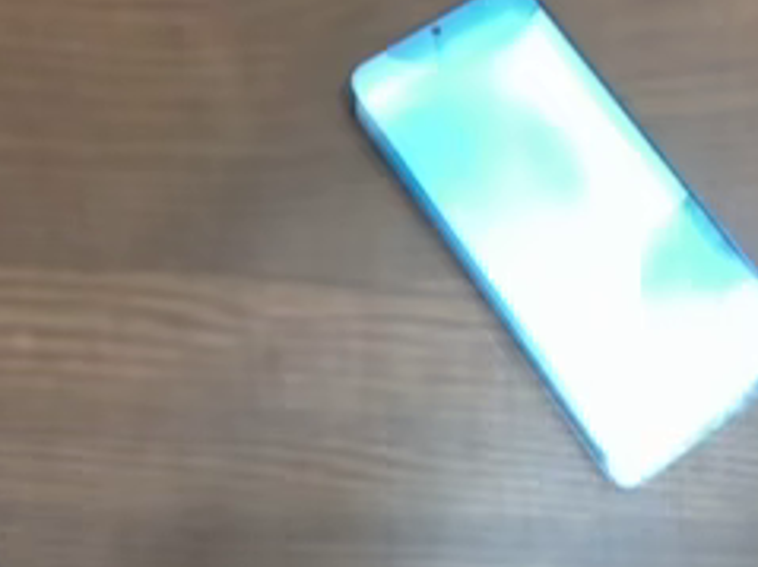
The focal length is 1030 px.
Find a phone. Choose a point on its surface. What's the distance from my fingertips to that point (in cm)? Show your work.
Where the fingertips would meet: at (481, 556), depth ≈ 9.5 cm
Phone: at (572, 232), depth ≈ 33.2 cm
Ahead = object depth - fingertip depth = 33.2 - 9.5 = 23.7 cm
Right of the fingertips ≈ 2.7 cm
Down from the fingertips ≈ -2.1 cm
Distance = √(ahead² + right² + down²) = √(23.7² + 2.7² + (-2.1)²) = 23.9 cm
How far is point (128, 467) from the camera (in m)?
0.305
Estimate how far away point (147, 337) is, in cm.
31.9
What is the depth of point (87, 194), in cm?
33.3
